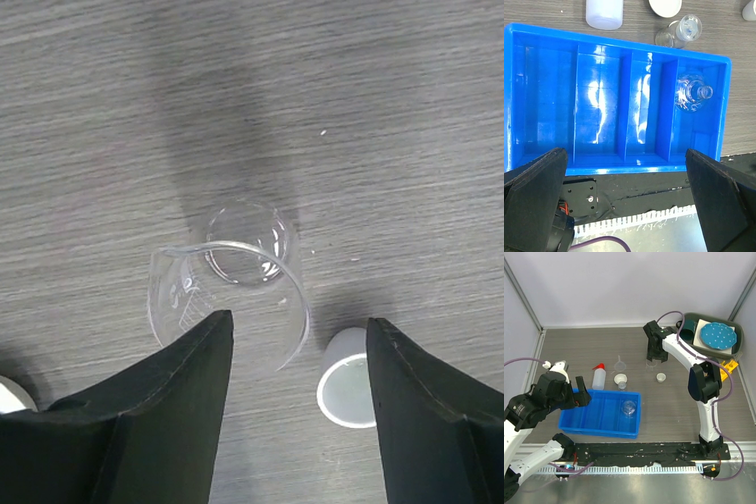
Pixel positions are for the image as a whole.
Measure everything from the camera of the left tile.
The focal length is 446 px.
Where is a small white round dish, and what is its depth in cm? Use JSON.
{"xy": [346, 392], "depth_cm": 22.7}
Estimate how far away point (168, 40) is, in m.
0.18
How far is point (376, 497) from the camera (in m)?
0.30
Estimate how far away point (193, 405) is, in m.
0.10
